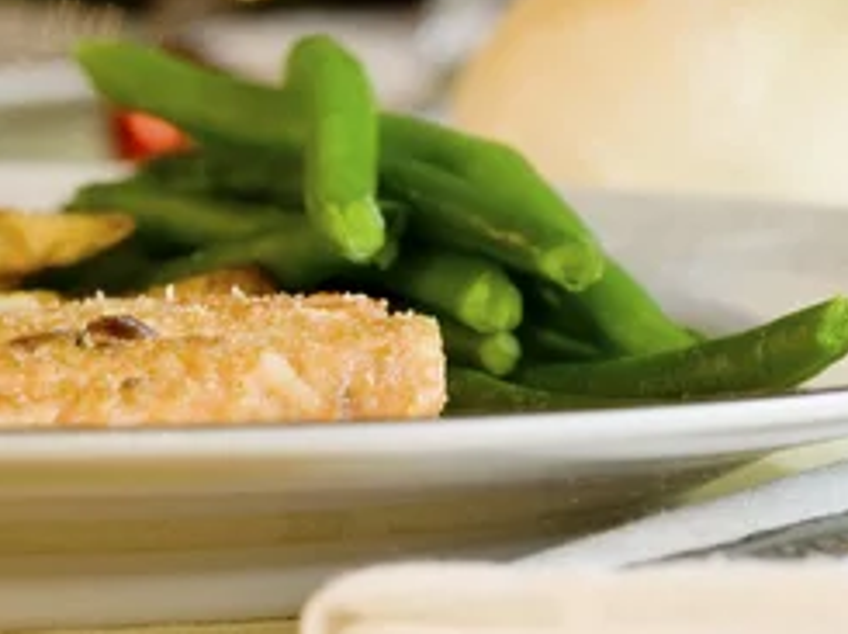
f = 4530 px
- straight-line distance the bread roll at <766, 71> to the green bean at <403, 154>: 13.0 centimeters.
- camera depth of the bread roll: 66.8 centimeters.
- the green bean at <403, 154> depth: 55.3 centimeters.
- distance between the surface at <700, 140> and the surface at <704, 126>: 0.2 centimeters.
- further back: the surface at <545, 330> or the surface at <700, 140>: The surface at <700, 140>.
- the surface at <832, 161> camera range: 66.5 centimeters.
- the surface at <704, 126> camera range: 67.1 centimeters.
